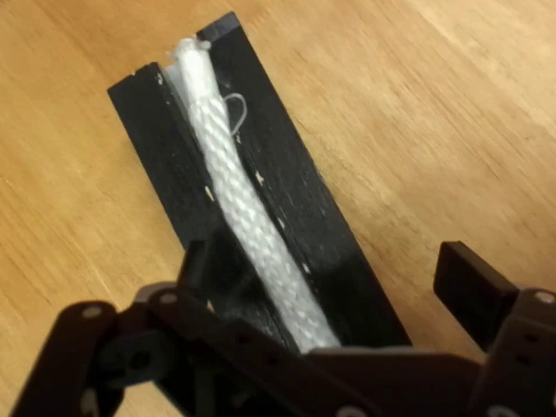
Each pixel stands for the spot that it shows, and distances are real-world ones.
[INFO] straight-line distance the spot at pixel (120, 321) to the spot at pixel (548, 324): 104 mm.
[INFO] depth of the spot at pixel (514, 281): 225 mm.
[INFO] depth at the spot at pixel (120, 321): 107 mm.
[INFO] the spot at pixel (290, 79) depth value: 240 mm.
